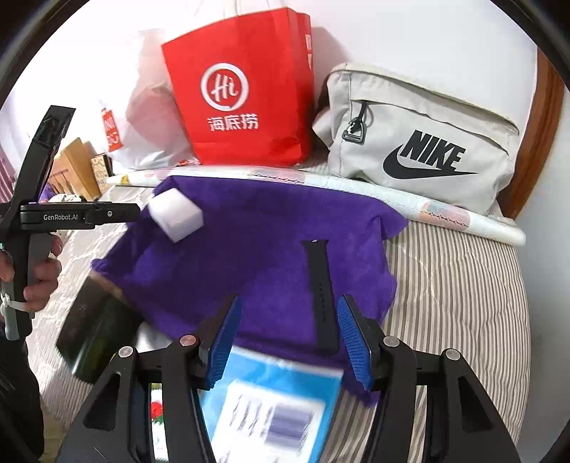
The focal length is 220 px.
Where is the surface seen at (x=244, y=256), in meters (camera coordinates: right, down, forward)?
(-0.054, 0.016, 0.257)

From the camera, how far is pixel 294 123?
0.30 meters

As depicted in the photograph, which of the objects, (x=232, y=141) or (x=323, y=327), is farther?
(x=232, y=141)

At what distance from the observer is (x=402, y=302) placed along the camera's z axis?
210 millimetres

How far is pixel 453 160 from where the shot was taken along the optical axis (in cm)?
21.8

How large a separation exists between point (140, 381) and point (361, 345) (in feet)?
0.29

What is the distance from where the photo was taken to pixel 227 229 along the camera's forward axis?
0.937 feet

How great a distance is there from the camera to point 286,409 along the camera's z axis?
0.363 feet

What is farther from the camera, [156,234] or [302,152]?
[302,152]

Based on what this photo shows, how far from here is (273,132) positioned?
316mm

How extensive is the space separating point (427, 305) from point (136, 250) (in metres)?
0.39

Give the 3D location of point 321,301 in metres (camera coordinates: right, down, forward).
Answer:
(0.032, 0.059, 0.213)

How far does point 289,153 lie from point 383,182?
6.22 inches

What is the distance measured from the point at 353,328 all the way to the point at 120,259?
0.31 metres

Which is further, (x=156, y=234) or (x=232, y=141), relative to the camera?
(x=232, y=141)

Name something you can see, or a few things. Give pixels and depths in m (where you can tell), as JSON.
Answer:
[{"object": "grey Nike bag", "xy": [420, 142], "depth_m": 0.227}, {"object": "black watch strap", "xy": [321, 291], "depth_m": 0.220}, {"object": "blue-white box", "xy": [270, 409], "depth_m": 0.111}, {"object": "dark box", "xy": [96, 332]}]

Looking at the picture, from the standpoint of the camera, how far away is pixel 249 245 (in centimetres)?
26.6

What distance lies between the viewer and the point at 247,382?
124 mm
